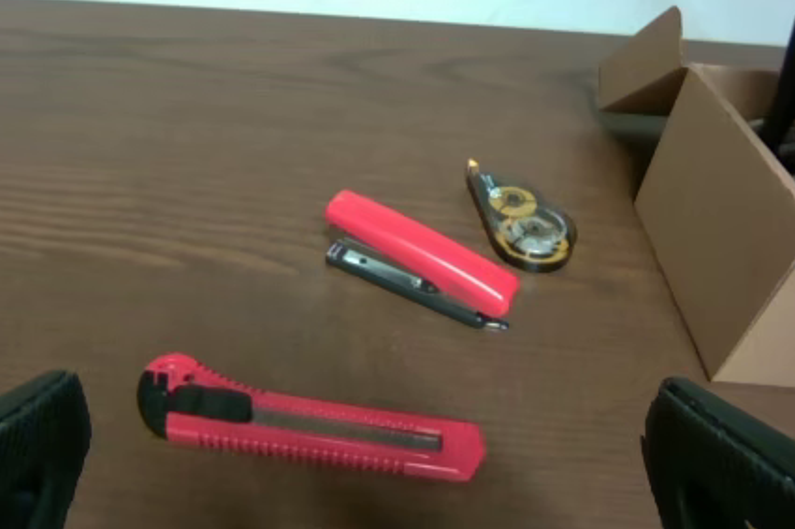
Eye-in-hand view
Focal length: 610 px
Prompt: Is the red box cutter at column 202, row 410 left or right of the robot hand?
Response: left

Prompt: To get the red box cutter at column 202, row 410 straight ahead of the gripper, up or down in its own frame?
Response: down

